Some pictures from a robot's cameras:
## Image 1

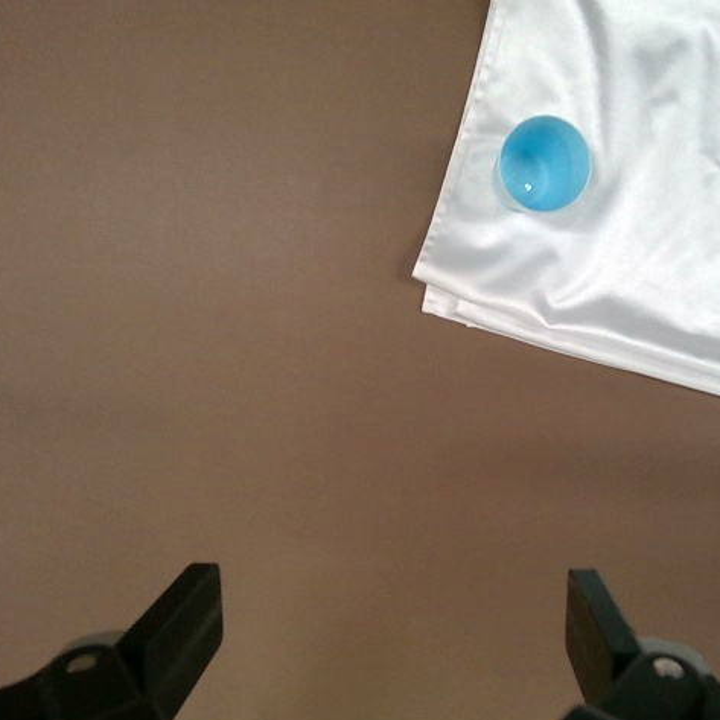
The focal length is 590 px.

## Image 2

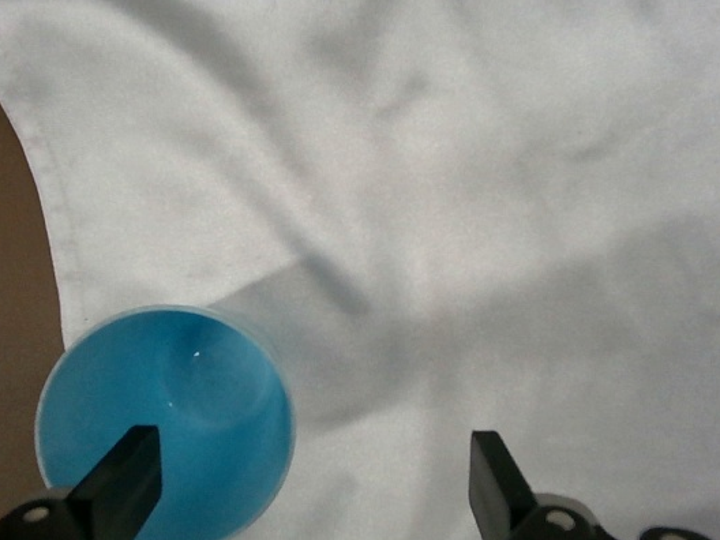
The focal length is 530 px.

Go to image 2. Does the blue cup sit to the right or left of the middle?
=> left
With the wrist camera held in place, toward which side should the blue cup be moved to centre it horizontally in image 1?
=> left
